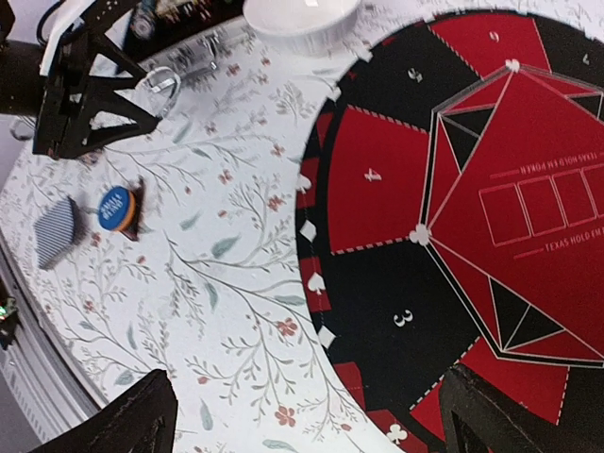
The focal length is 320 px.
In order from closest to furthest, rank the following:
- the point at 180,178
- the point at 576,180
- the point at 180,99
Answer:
1. the point at 576,180
2. the point at 180,178
3. the point at 180,99

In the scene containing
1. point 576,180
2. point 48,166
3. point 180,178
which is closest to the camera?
point 576,180

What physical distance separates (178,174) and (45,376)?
0.322 meters

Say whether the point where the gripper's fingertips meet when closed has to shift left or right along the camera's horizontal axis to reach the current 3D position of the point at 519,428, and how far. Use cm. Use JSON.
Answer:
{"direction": "right", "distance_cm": 4.8}

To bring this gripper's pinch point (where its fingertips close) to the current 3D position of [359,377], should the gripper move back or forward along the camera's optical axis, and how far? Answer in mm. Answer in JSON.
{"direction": "forward", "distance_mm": 123}

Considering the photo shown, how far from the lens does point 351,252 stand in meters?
0.243

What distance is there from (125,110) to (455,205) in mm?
261

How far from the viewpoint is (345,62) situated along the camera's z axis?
294 mm

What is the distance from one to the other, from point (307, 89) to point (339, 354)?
0.789ft

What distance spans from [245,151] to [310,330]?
0.560 ft

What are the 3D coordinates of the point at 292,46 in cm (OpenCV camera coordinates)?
(-1.0, -15.9, 25.9)

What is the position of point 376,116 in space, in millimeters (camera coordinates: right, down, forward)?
(64, -95, 269)

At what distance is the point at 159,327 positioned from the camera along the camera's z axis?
26.8 cm

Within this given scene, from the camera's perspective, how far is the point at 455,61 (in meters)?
0.265

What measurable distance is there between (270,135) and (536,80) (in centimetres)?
27.4

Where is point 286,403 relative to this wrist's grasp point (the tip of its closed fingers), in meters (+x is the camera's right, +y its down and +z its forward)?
(-0.015, 0.088, 0.132)

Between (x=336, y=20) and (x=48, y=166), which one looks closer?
(x=336, y=20)

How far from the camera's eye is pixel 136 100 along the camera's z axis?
0.358m

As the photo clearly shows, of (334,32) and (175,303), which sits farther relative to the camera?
(175,303)

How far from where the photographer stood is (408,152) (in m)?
0.253

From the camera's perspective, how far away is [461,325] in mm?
208

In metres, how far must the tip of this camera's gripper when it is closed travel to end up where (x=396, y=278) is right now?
0.153

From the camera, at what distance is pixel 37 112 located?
165 mm

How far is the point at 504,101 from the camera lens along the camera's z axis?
24.3 cm

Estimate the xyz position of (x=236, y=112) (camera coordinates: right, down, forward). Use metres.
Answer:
(-0.068, -0.114, 0.310)

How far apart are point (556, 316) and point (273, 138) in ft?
0.946

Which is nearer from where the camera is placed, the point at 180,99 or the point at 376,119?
the point at 376,119
